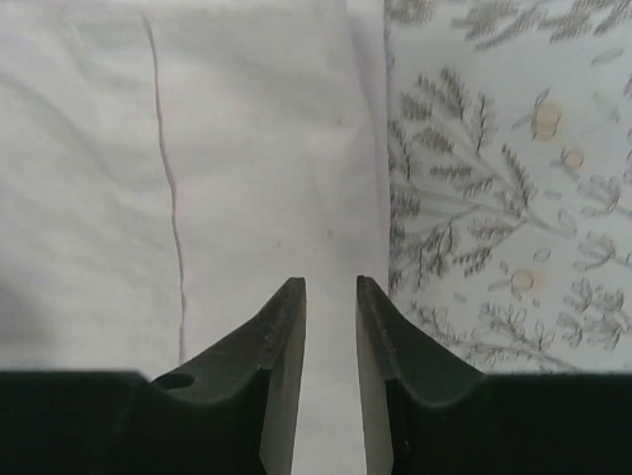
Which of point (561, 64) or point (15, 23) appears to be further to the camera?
point (15, 23)

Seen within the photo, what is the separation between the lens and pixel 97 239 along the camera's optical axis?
0.28 metres

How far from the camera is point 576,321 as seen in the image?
210 millimetres

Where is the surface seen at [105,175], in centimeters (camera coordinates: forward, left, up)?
(25.8, 10.8, 3.2)

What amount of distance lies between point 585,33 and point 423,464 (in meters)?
0.19

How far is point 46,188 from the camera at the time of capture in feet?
0.89

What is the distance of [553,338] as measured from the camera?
21.4 centimetres

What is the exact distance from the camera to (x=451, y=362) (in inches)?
3.30

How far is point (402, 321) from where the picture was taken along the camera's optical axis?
10.5 cm

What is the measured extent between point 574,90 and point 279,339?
0.16 m

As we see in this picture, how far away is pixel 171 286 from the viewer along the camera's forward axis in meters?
0.26

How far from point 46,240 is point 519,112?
0.26 m

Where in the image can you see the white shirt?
[119,142]

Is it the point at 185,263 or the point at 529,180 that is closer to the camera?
the point at 529,180

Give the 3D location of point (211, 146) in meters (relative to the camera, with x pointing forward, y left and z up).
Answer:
(0.232, 0.048, 0.042)

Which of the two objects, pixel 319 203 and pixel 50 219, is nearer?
pixel 319 203

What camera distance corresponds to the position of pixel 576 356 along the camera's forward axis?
21.3 centimetres

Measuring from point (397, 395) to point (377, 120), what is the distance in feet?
0.54
